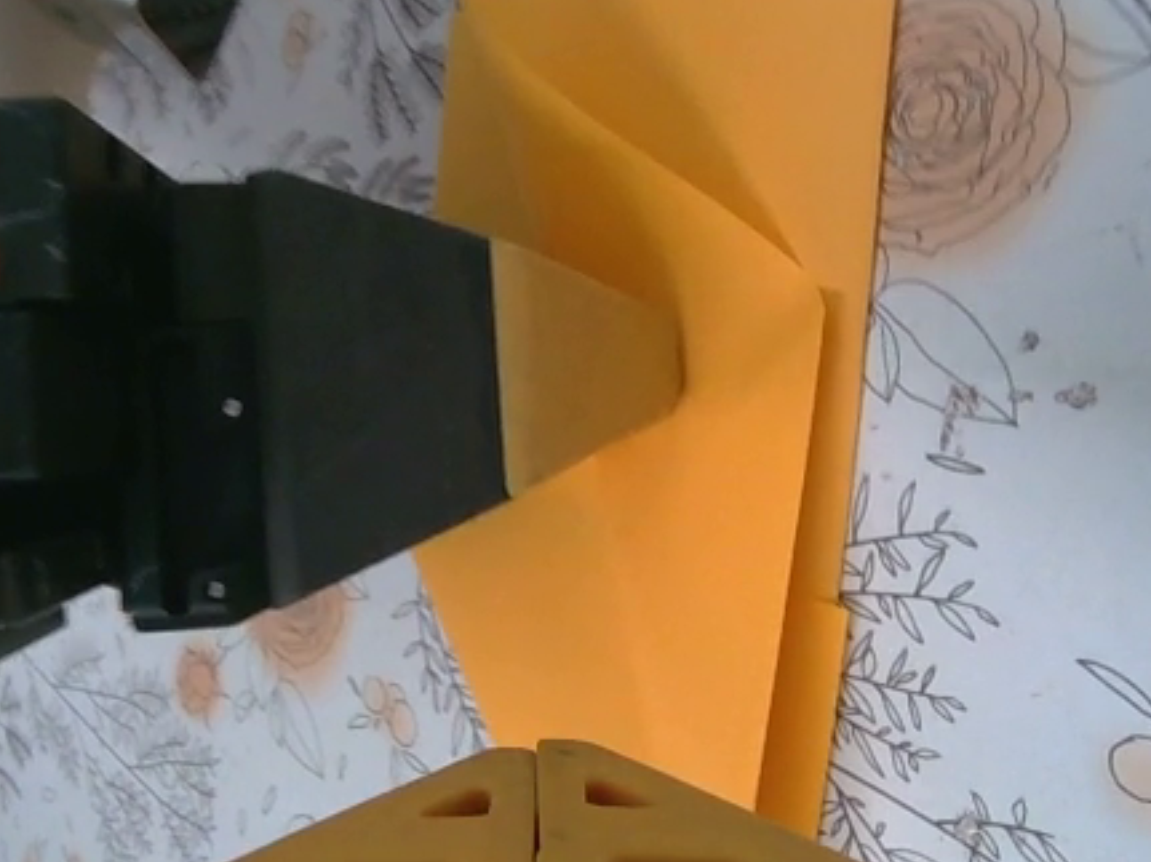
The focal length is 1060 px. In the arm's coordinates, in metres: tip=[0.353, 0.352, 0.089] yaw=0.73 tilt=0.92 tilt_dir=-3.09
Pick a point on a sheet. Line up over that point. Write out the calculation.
Sheet: pixel (1112, 724)
Spot straight below the gripper: (915, 684)
Gap right in the picture: about 0.025 m
Gap up in the picture: about -0.002 m
Picture right, in the arm's axes = (cos(yaw), sin(yaw)) = (cos(0.73), sin(0.73)) = (0.745, 0.667)
Picture up, in the arm's axes = (-sin(yaw), cos(yaw)) = (-0.667, 0.745)
Move = gap right * picture right + gap up * picture up = 0.025 * (0.745, 0.667) + (-0.002) * (-0.667, 0.745) = (0.020, 0.015) m
Target = tip + move = (0.353, 0.352) + (0.020, 0.015) = (0.373, 0.367) m
Length of the move = sqrt(0.020^2 + 0.015^2) = 0.025 m
Already lined up (within 0.02 m)? 0.025 >= 0.02, so no
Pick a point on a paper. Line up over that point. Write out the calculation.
Paper: pixel (668, 124)
Spot straight below the gripper: (915, 684)
Gap right in the picture: about -0.038 m
Gap up in the picture: about 0.086 m
Picture right, in the arm's axes = (cos(yaw), sin(yaw)) = (cos(0.73), sin(0.73)) = (0.745, 0.667)
Picture up, in the arm's axes = (-sin(yaw), cos(yaw)) = (-0.667, 0.745)
Move = gap right * picture right + gap up * picture up = -0.038 * (0.745, 0.667) + 0.086 * (-0.667, 0.745) = (-0.086, 0.039) m
Target = tip + move = (0.353, 0.352) + (-0.086, 0.039) = (0.267, 0.391) m
Length of the move = sqrt((-0.086)^2 + 0.039^2) = 0.094 m
Already lined up (within 0.02 m)? 0.094 >= 0.02, so no
